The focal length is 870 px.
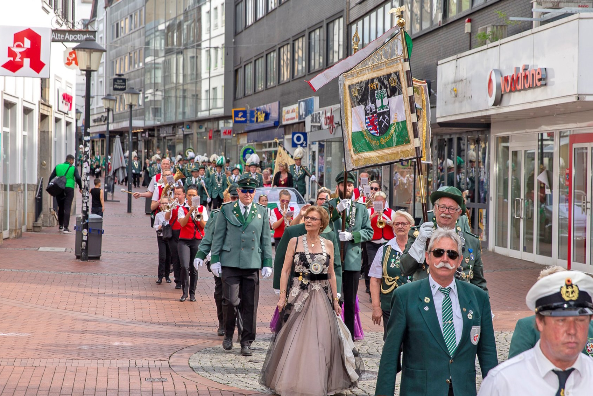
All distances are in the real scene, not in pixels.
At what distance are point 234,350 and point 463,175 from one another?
541 inches

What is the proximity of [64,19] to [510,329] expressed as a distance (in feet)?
76.6

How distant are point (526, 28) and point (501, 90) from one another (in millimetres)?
2847

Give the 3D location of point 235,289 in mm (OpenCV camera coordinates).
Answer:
(-657, 982, 9334)

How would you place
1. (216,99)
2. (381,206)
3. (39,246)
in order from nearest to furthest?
(381,206) → (39,246) → (216,99)

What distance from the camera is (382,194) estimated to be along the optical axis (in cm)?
1249

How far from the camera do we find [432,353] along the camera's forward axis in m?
4.18

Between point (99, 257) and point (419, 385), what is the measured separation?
47.6ft

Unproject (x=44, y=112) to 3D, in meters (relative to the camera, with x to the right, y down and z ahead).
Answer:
(-7.38, -2.51, 25.60)

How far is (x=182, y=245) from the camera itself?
13220 millimetres

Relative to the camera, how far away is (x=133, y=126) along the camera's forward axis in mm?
72347

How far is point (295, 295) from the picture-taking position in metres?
7.41

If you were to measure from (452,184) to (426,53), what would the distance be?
439cm

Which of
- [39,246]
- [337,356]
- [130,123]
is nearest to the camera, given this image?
[337,356]

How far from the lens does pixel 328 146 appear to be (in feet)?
115

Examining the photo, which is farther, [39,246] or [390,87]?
[39,246]

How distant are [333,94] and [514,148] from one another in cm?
1607

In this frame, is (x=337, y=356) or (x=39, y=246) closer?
(x=337, y=356)

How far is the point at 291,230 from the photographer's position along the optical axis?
26.2 feet

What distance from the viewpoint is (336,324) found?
287 inches

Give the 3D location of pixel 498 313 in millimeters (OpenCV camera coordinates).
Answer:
(2815, 1600, 12067)

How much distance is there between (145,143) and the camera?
7684 centimetres

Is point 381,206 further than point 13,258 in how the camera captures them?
No
